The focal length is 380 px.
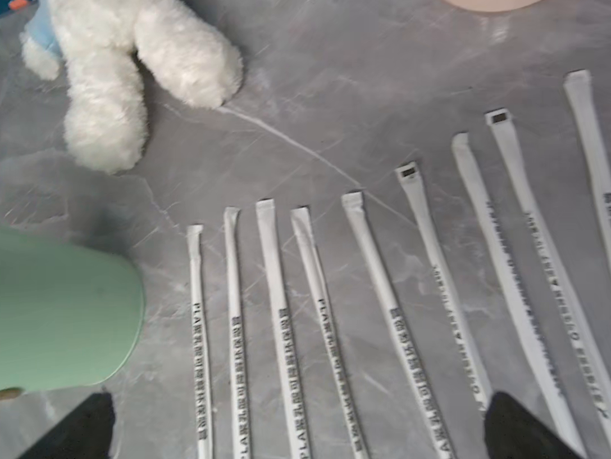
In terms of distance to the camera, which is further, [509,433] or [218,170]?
[218,170]

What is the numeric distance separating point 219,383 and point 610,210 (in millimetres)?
279

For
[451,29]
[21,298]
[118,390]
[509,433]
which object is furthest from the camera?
[118,390]

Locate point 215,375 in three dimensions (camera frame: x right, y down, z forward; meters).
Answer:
(-0.068, 0.102, 0.292)

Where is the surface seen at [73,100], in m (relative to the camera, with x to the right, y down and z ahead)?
(-0.213, -0.110, 0.327)

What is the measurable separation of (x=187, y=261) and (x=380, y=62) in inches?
8.81

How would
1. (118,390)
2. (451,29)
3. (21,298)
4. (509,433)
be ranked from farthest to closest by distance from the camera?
(118,390) > (451,29) > (21,298) > (509,433)

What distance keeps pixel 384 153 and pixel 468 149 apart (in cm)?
5.7

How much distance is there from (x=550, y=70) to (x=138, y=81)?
335 millimetres

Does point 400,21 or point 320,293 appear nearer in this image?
point 320,293

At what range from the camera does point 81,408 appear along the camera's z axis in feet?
0.297

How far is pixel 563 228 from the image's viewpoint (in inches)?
9.50

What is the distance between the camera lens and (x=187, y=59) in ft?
0.985

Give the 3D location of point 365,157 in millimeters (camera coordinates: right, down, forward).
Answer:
(46, -53, 292)

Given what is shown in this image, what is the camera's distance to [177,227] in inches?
13.11

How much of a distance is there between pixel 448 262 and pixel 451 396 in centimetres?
7.6

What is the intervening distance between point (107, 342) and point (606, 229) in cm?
34.7

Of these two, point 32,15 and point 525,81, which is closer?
point 525,81

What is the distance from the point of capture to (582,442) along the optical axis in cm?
21.9

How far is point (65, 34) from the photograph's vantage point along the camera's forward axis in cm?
31.1

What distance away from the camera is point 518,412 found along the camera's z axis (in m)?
0.086

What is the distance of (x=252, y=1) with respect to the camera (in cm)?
36.4

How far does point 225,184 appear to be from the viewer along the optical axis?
1.072ft
